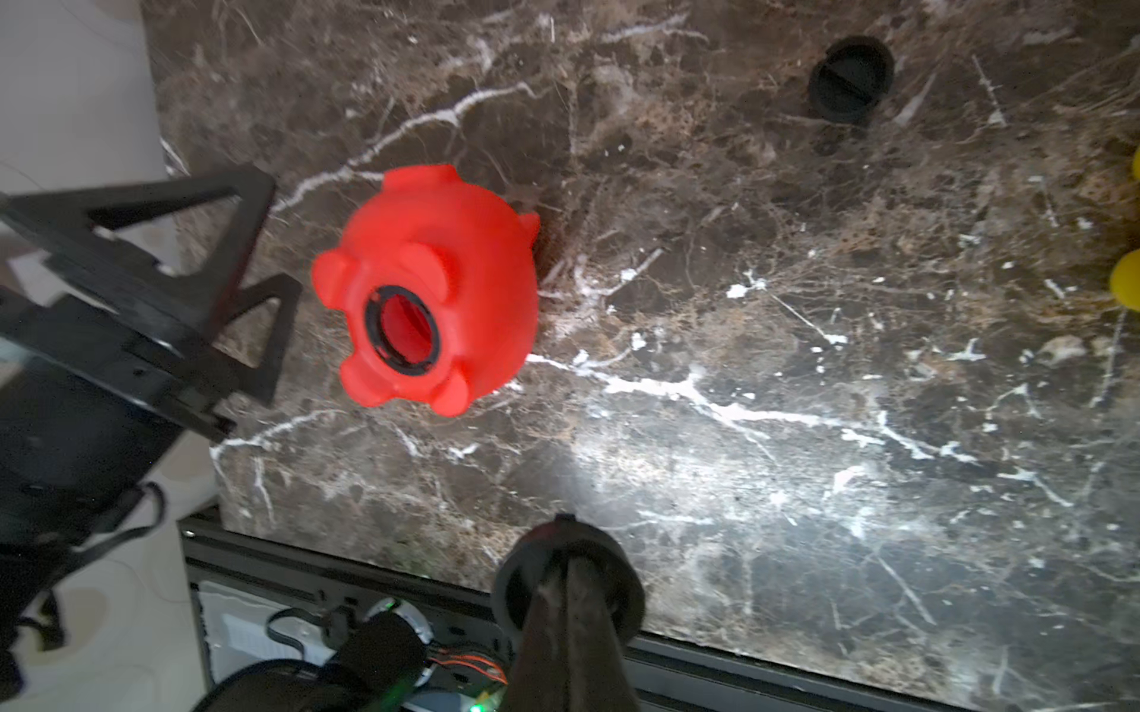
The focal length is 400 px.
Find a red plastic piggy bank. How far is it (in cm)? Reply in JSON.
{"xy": [429, 280], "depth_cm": 17.2}
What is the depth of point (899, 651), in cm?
22.8
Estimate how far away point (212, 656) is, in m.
0.45
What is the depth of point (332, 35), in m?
0.29
